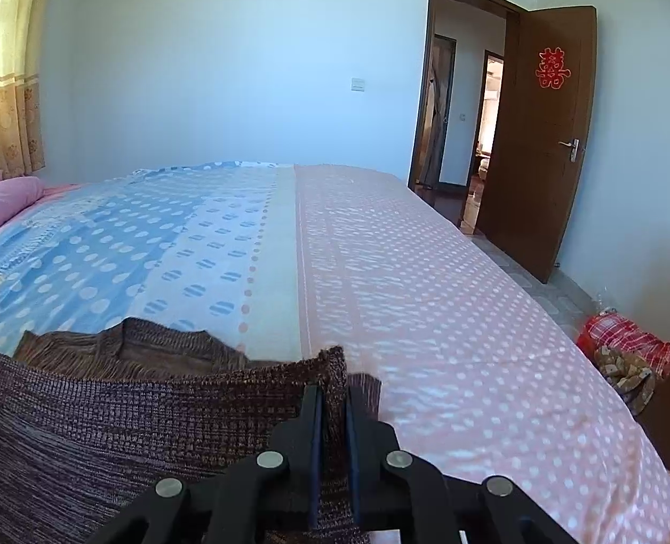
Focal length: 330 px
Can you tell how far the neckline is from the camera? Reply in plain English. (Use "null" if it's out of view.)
Maybe 309 mm.
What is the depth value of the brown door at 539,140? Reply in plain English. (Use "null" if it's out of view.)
I'd say 1864 mm.
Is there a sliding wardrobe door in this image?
no
